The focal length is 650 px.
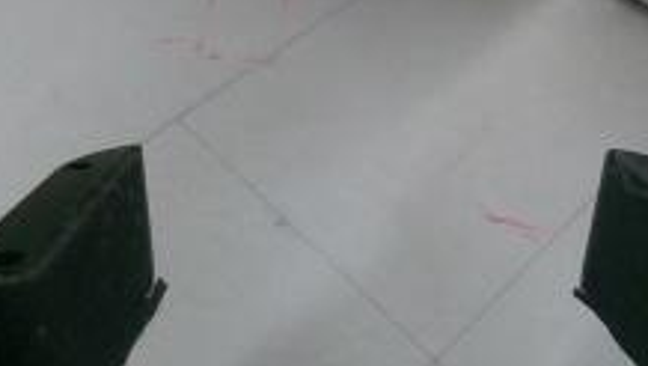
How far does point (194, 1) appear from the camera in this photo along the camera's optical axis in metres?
0.20

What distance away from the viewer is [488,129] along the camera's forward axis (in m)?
0.18

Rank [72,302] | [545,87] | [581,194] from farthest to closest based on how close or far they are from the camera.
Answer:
[545,87] > [581,194] > [72,302]

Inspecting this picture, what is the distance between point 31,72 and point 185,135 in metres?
0.05

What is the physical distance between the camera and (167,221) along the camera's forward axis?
0.16 meters

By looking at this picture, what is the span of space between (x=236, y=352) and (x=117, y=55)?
0.10m

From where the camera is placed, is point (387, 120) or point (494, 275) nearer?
point (494, 275)

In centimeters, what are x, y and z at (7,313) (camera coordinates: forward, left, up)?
(7.3, 3.7, -1.5)

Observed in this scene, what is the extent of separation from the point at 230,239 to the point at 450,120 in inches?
2.73

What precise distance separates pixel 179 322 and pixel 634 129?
0.435 feet

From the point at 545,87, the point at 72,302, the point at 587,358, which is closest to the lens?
the point at 72,302

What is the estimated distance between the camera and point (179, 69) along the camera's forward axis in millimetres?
186

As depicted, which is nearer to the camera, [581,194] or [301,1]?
[581,194]

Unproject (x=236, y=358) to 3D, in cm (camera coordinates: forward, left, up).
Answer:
(14.1, 1.9, -3.9)

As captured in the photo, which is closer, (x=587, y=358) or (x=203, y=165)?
(x=587, y=358)

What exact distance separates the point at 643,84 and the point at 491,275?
0.08 meters

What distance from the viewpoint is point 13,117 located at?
175 mm

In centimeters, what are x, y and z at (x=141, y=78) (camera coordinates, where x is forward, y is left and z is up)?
(18.4, 5.1, 2.9)

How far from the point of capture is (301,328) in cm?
14.5

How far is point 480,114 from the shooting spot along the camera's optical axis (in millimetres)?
182

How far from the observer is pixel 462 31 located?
199 millimetres

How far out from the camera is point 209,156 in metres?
0.17

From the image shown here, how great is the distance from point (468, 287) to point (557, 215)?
0.03 m
